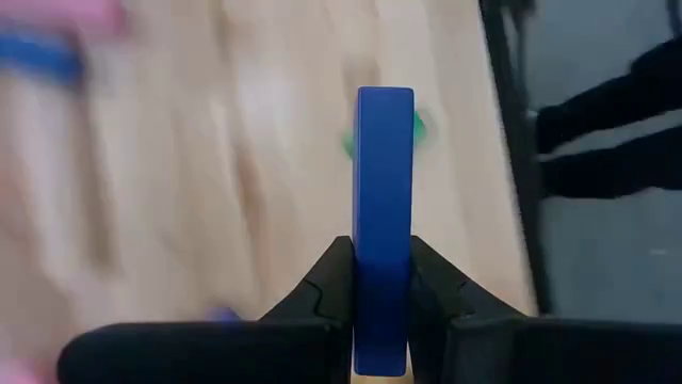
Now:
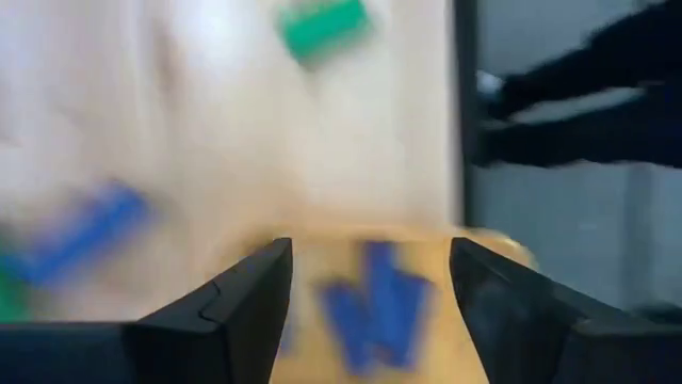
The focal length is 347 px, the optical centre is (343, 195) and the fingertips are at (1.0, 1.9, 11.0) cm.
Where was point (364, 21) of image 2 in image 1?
[423, 129]
